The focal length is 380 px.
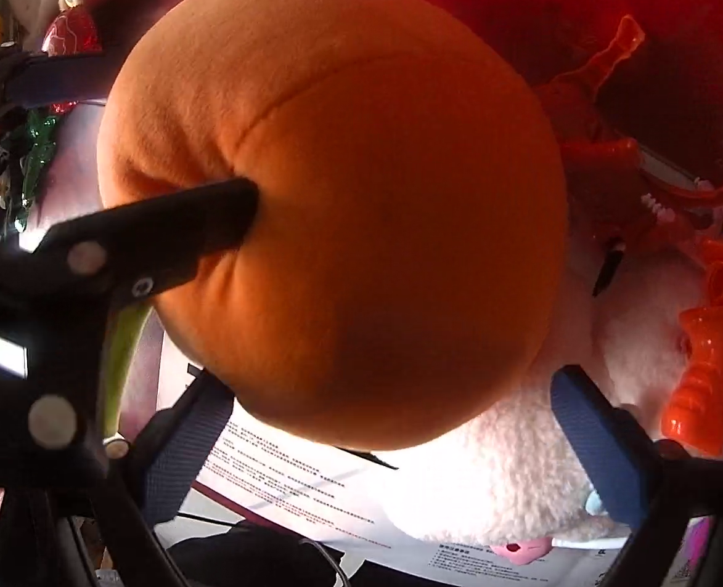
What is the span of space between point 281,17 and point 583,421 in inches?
5.07

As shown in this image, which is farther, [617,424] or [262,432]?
[262,432]

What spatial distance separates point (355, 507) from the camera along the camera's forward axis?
0.245 metres

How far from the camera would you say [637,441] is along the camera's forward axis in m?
0.069

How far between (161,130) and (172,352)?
0.752ft

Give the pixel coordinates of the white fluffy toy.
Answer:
(516, 449)

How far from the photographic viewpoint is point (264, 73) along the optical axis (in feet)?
0.222

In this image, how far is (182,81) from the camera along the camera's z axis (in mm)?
70

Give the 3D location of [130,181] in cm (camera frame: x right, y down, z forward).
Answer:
(-5.8, -2.6, 7.9)

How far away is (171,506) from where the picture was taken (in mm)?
76

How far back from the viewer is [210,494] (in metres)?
0.267

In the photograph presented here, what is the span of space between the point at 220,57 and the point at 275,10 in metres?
0.017

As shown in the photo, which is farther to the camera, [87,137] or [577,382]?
[87,137]

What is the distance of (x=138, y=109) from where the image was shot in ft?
0.238

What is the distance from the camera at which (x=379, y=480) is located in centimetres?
23.8

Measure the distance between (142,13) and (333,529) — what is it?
0.539 metres

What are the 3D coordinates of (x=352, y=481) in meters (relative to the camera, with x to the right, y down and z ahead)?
(-0.008, 0.132, 0.243)

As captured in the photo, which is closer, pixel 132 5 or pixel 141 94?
pixel 141 94
